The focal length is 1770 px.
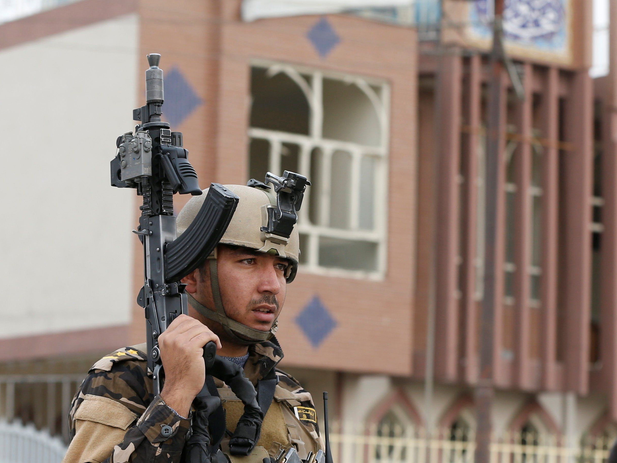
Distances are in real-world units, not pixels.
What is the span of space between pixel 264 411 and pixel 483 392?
541 inches

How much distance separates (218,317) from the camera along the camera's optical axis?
428 centimetres

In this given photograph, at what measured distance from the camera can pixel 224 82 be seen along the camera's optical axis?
18.8 metres

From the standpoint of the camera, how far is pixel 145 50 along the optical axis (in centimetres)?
1880

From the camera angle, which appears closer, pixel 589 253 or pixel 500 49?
pixel 500 49

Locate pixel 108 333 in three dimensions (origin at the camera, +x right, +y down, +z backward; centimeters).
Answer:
(-210, 107, -1853)

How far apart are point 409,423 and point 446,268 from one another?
1.91 meters

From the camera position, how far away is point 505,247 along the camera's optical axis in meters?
21.7

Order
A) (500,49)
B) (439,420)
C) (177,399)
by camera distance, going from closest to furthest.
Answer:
(177,399)
(500,49)
(439,420)

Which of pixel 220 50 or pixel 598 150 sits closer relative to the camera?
pixel 220 50

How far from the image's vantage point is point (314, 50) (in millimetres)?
19544

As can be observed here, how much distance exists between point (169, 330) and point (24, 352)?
1610 centimetres

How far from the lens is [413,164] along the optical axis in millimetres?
20243

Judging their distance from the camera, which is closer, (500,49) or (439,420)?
(500,49)

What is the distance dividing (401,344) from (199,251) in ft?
52.4

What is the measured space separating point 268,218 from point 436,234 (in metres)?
16.5

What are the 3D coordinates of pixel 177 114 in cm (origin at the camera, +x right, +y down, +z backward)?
(-138, -123, -1865)

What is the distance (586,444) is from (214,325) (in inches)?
701

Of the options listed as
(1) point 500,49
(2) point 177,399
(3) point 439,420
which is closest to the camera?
(2) point 177,399

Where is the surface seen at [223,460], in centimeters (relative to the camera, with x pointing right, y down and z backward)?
(-20, 53, -409)

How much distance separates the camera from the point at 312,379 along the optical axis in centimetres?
2054

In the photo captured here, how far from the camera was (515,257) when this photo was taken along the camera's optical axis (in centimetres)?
2128

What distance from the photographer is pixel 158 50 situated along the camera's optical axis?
1868 centimetres
